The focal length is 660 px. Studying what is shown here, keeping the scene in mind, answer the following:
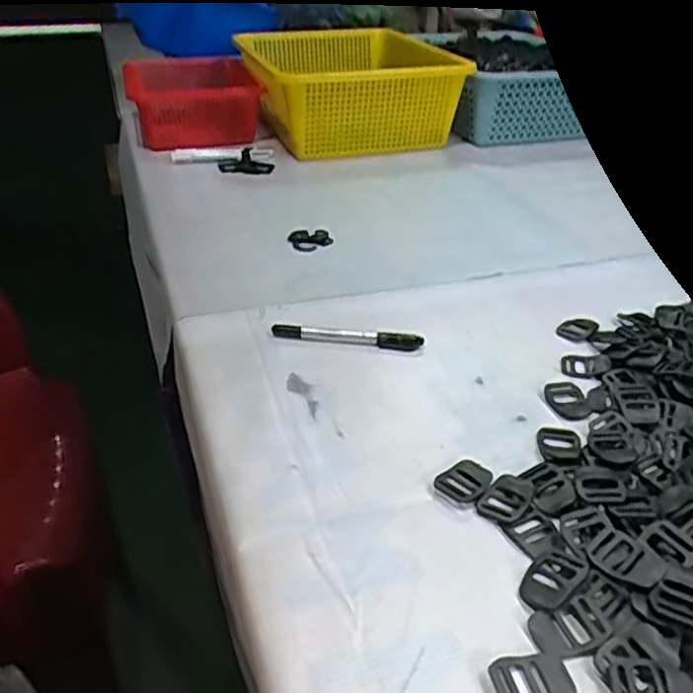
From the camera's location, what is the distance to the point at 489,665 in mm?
327

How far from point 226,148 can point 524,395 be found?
0.767 meters

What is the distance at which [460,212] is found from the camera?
83.8cm

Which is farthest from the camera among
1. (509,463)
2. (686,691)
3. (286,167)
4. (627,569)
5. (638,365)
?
(286,167)

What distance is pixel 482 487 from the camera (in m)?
0.431

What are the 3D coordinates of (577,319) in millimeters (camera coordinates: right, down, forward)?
(218, -26, 624)

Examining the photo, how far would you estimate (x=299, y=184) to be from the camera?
3.325ft

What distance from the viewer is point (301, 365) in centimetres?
55.1

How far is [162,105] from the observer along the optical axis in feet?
3.521

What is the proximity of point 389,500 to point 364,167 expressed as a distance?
0.745 meters

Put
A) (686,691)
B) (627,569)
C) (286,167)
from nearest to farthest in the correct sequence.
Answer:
(686,691) < (627,569) < (286,167)

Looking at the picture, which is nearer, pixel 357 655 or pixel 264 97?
pixel 357 655

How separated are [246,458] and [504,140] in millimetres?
891

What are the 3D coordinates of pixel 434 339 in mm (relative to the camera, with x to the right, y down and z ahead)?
(80, -7, 600)

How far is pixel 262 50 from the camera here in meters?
1.361

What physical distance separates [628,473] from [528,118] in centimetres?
85.9

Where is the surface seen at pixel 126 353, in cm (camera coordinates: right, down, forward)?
(-38.5, 1.3, 115.9)

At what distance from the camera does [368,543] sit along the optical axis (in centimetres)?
39.7

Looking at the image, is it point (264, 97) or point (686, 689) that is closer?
point (686, 689)

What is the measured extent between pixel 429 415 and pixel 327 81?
27.78 inches

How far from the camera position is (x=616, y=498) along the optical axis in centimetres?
40.9

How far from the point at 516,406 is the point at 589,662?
0.711 feet

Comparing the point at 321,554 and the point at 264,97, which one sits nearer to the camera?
the point at 321,554
